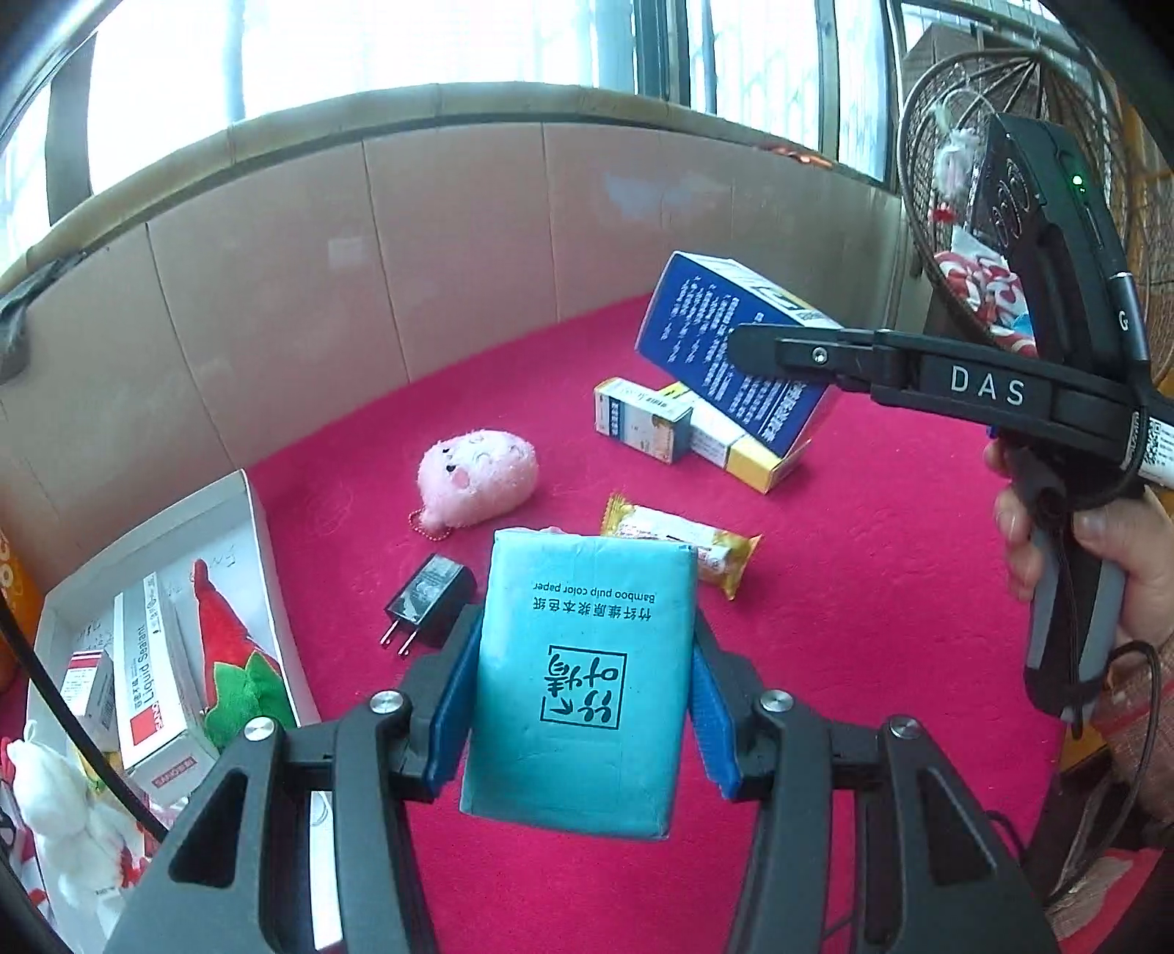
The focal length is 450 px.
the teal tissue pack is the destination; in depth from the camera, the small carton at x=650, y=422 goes closer
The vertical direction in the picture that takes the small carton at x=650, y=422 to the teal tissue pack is down.
